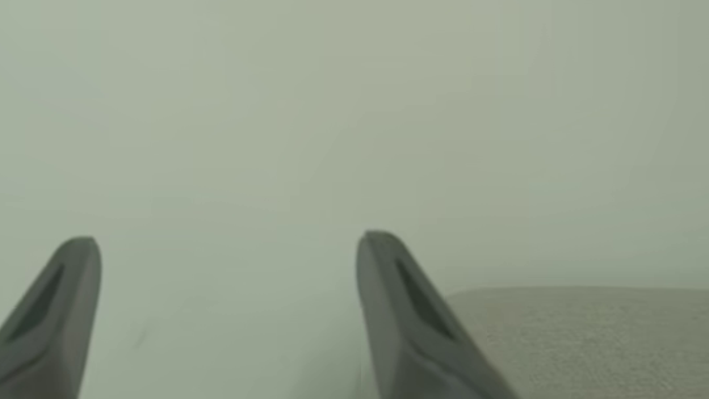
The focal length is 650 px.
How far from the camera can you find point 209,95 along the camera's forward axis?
51.1 cm

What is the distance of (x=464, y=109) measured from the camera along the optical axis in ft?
1.753

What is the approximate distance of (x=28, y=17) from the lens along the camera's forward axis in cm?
47.2

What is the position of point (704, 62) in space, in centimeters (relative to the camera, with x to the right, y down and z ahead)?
(24.1, -9.6, 53.4)

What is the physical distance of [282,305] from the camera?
59.9 cm

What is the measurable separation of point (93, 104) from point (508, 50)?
31.7 cm

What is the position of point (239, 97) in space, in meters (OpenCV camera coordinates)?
(-0.089, -0.080, 0.515)

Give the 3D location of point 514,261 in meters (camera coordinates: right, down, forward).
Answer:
(0.130, 0.054, 0.595)

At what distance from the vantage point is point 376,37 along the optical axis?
1.657ft

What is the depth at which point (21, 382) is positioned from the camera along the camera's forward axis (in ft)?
0.229

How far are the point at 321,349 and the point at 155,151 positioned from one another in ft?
0.804

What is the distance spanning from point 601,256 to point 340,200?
0.219 metres

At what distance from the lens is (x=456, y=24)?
50.6cm

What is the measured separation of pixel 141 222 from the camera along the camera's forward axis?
1.815 ft

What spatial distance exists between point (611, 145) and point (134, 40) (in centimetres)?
37.1

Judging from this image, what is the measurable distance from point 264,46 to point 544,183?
24.5 cm

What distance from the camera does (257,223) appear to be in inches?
22.13

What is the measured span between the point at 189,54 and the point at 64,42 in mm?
100
